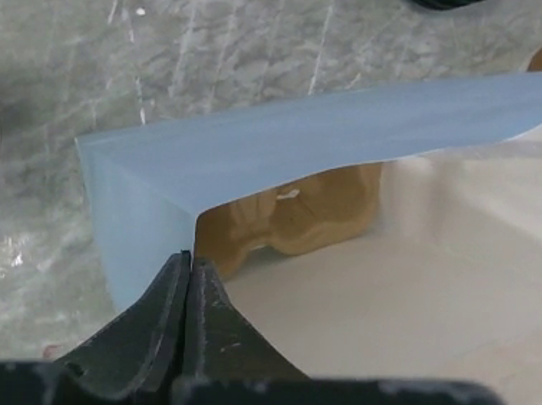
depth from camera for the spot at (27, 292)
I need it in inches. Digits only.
14.6

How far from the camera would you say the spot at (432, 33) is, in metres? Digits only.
0.473

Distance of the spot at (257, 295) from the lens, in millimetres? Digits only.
335

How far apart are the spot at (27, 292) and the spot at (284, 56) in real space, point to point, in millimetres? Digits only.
251

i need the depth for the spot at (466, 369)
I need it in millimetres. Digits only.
246

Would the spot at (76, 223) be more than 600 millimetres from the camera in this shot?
No.

